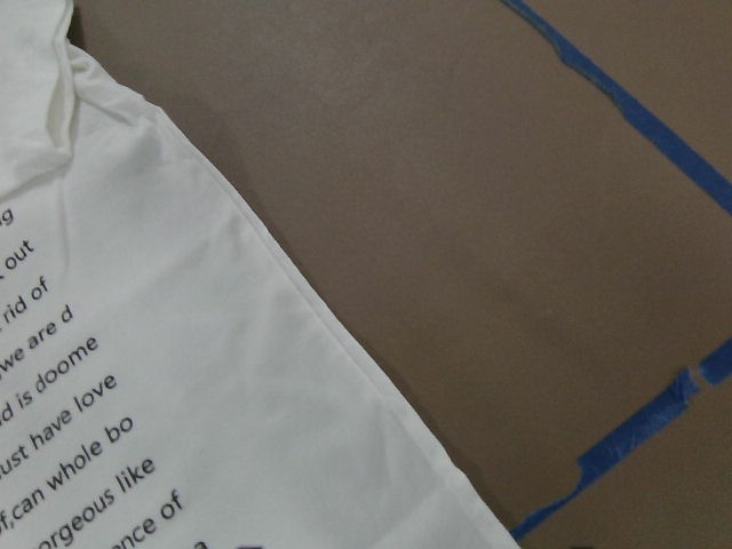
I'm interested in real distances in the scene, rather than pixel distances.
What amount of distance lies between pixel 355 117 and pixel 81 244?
0.513 ft

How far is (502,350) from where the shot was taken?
226 millimetres

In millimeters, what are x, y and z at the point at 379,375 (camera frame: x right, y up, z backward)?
(5, -45, -232)

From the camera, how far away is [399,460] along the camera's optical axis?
22.1 cm

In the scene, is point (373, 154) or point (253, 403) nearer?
point (253, 403)

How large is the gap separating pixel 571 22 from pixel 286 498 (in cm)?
25.5

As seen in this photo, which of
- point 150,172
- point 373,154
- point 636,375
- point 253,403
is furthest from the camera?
point 150,172

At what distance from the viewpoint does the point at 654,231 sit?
0.224 m

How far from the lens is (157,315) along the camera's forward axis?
0.256m

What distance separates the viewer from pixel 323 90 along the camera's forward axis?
0.896 feet

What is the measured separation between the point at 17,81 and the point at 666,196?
351mm

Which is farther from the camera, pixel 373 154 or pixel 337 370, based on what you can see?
pixel 373 154

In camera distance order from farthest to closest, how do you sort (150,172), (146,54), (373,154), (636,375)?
(146,54) → (150,172) → (373,154) → (636,375)

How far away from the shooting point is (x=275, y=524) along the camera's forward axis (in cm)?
22.2

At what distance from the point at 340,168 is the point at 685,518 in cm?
20.7

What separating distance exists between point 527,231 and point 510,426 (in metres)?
0.084

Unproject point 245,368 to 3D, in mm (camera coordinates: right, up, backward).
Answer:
(-56, -44, -244)

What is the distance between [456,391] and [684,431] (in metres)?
0.088

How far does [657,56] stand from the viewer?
0.791ft

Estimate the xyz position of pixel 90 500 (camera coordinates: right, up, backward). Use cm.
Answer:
(-12.4, -10.3, -23.7)

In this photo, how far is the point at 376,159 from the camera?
25.9 centimetres

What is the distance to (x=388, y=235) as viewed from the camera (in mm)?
249
